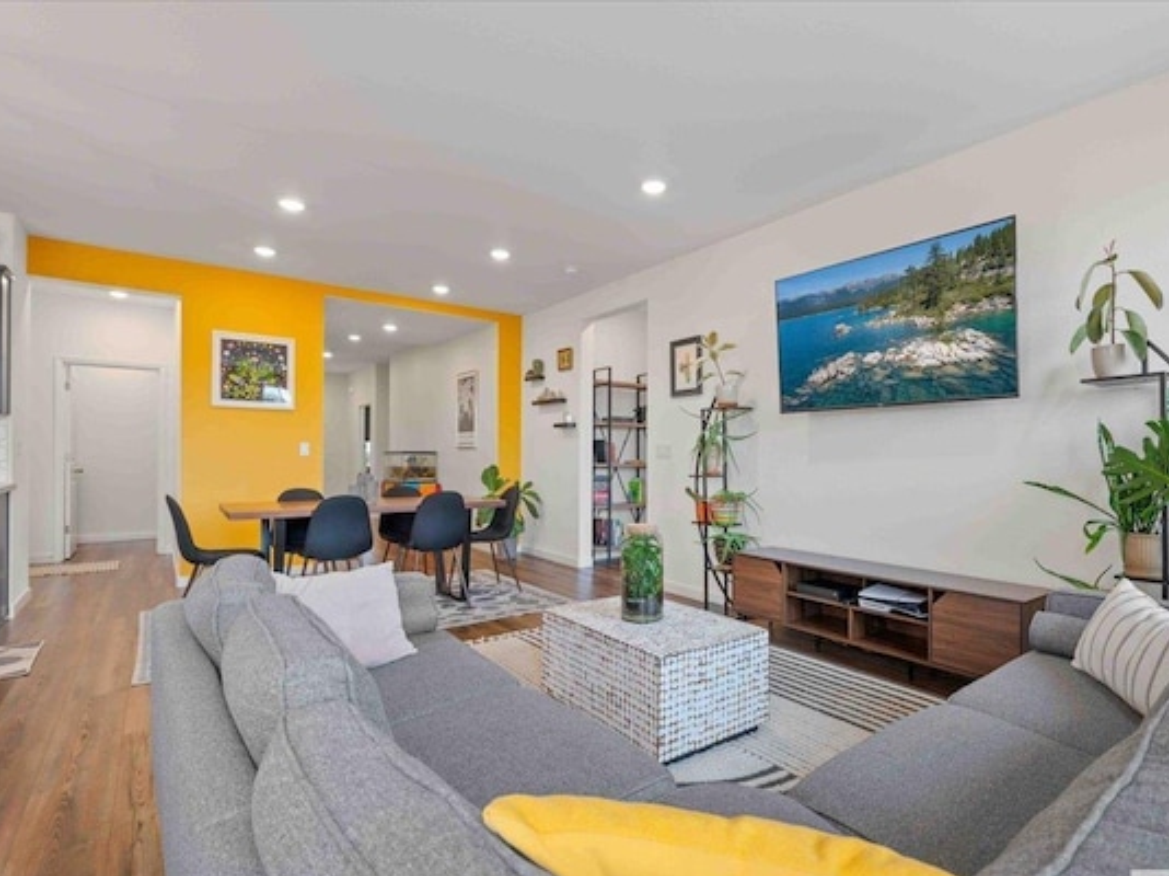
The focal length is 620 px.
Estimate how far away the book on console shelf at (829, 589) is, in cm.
346.2
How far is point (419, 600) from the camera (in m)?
2.34
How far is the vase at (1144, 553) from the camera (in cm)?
238.5
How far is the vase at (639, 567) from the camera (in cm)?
243.9
